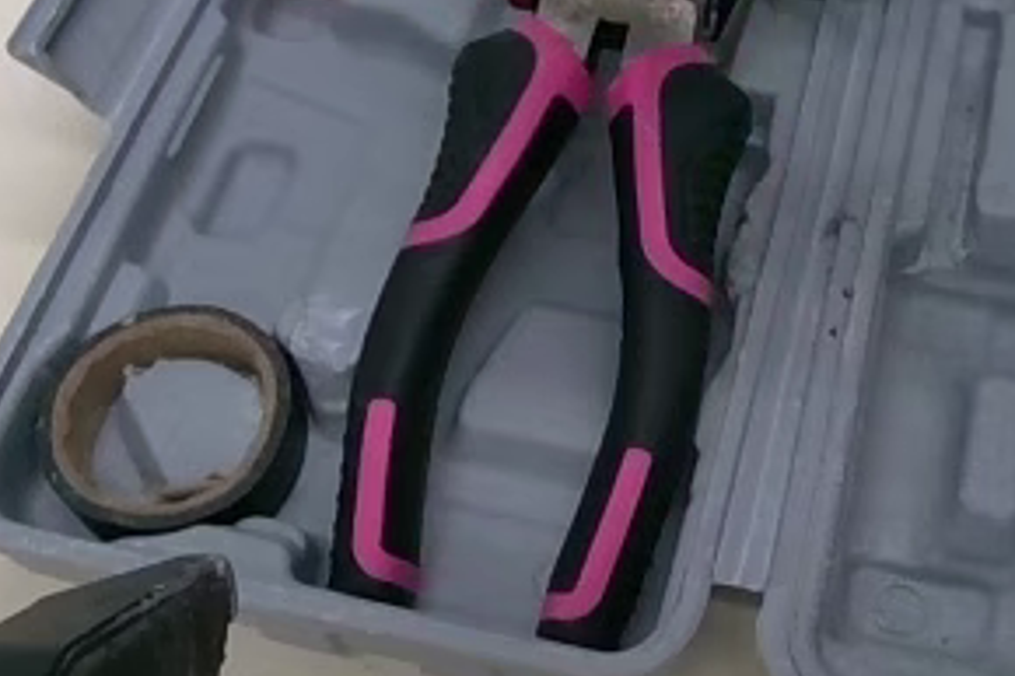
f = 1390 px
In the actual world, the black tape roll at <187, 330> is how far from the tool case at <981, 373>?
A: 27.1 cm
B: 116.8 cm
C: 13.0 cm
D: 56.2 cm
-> C
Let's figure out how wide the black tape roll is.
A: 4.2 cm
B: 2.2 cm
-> A
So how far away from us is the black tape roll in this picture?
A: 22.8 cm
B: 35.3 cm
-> A
